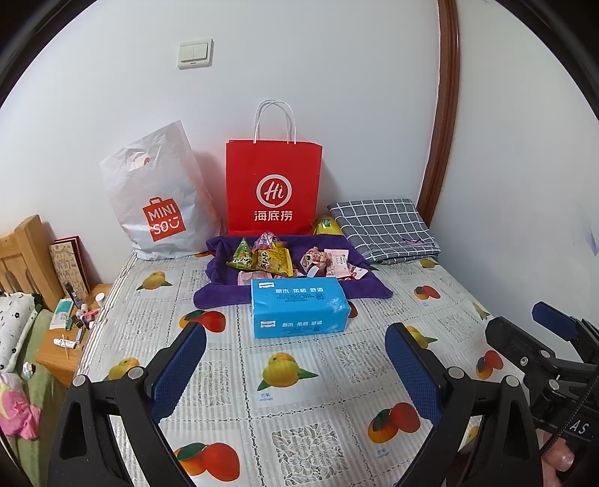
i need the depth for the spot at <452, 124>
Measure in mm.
556 millimeters
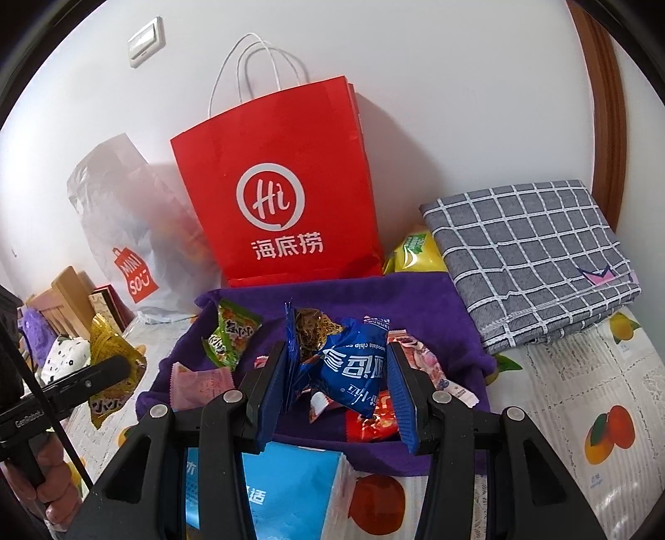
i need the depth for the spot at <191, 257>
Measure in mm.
339 millimeters
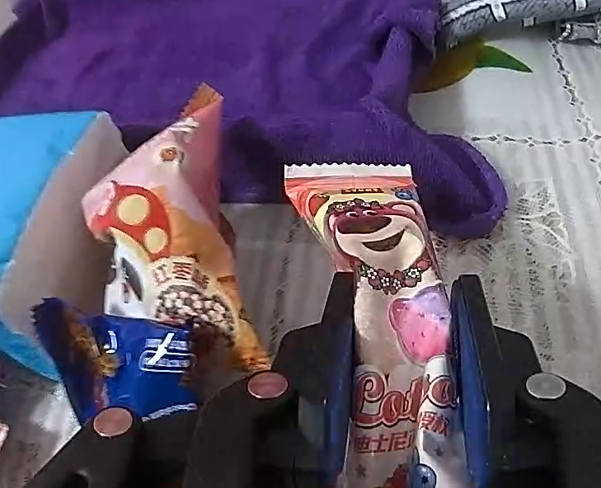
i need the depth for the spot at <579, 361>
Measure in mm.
133 millimeters
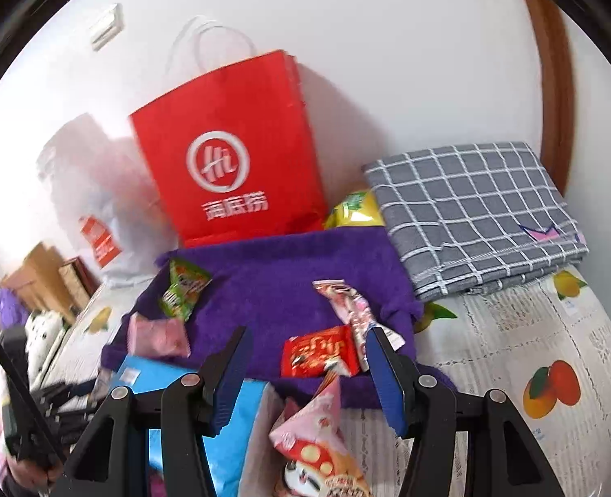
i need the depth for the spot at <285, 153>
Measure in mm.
281 millimeters
